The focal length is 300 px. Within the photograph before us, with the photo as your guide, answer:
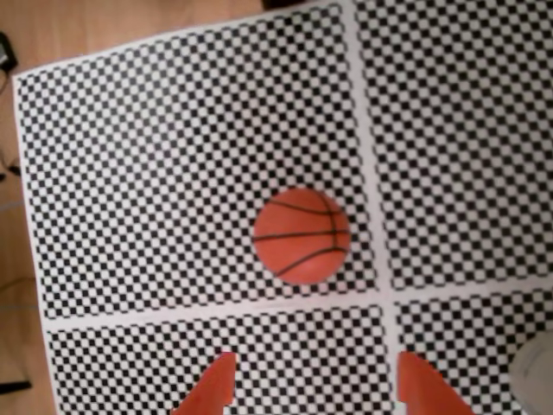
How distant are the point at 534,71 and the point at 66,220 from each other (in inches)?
14.23

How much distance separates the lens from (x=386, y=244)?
214 millimetres

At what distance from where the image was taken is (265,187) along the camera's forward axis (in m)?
0.225

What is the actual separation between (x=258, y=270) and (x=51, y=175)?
18.7cm

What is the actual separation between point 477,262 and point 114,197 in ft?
0.895

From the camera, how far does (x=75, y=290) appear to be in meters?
0.246

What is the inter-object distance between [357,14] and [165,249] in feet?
0.730

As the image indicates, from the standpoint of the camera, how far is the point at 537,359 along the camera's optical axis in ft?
0.584

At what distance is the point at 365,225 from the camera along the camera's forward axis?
21.5 centimetres

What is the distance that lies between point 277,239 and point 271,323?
0.309 ft

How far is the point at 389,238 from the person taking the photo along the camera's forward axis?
0.213 m

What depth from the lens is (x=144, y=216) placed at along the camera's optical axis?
0.238 metres

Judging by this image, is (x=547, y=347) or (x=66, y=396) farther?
(x=66, y=396)

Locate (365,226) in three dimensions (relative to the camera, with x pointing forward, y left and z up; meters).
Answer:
(0.215, -0.065, -0.011)

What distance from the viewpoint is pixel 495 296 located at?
205mm

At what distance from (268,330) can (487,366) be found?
155 millimetres

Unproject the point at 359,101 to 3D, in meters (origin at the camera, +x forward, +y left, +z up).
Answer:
(0.213, -0.060, 0.078)

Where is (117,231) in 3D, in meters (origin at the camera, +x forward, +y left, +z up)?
(0.241, 0.126, -0.016)

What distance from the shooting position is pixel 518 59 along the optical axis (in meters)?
0.197
